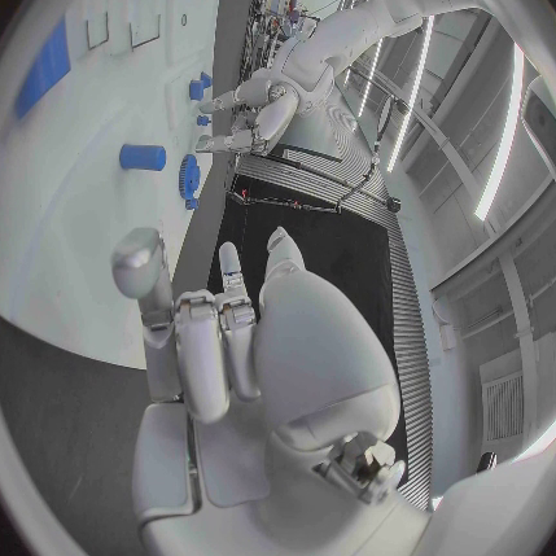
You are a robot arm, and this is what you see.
What's the camera depth reading for point (385, 176)? Measure in cm. A rough figure will do. Reply in plain English.

The camera's distance to point (385, 176) comes out to 206 centimeters.

Is point (358, 271) farther from the camera than point (176, 232)? Yes or no?

Yes

Which has the larger depth value, point (425, 233) or point (147, 217)? Reply in plain English.

Between point (425, 233) and point (147, 217), the more distant from the lens is point (425, 233).

How far is point (178, 201) from me, looking through this camera? Measure in cm. A rough figure will do. Reply in plain English.

Along the camera's viewing axis, point (178, 201) is 26 centimeters out.

what is distance of point (385, 167) to the camera
Measure in cm. A rough figure will do. Reply in plain English.

The scene depth at point (385, 167) is 217 centimeters.

